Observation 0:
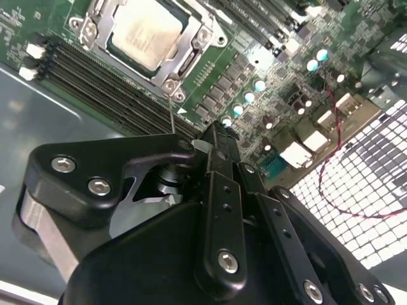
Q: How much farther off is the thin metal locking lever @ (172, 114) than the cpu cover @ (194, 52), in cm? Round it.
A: around 3 cm
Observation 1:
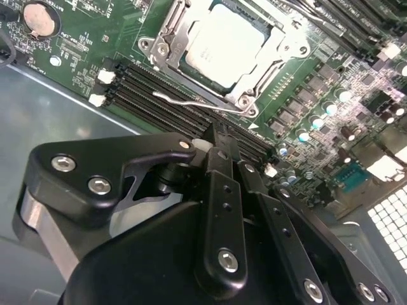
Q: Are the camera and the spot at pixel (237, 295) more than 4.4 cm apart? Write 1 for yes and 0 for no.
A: 1
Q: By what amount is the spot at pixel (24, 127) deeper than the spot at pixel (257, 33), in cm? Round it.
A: around 5 cm
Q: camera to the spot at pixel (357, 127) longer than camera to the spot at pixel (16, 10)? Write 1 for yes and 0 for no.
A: 1
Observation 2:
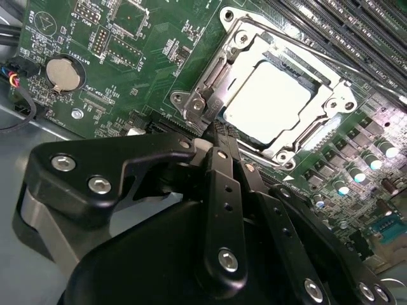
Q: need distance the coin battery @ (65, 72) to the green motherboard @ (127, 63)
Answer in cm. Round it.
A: around 4 cm
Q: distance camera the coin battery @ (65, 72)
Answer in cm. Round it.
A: around 15 cm
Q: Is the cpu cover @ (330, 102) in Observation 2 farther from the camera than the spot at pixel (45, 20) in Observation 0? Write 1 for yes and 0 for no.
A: 0
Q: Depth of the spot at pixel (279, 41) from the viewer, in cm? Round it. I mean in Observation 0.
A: around 18 cm
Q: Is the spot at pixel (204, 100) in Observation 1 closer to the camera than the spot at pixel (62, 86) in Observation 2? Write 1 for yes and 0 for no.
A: 0
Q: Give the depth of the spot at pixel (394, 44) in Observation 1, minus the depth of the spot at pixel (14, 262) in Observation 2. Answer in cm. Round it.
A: -10 cm
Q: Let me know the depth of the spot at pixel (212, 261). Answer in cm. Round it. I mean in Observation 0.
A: around 6 cm
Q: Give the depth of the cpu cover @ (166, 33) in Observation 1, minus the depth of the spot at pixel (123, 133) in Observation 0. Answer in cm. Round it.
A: -7 cm
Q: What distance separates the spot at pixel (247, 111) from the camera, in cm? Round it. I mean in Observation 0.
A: around 22 cm
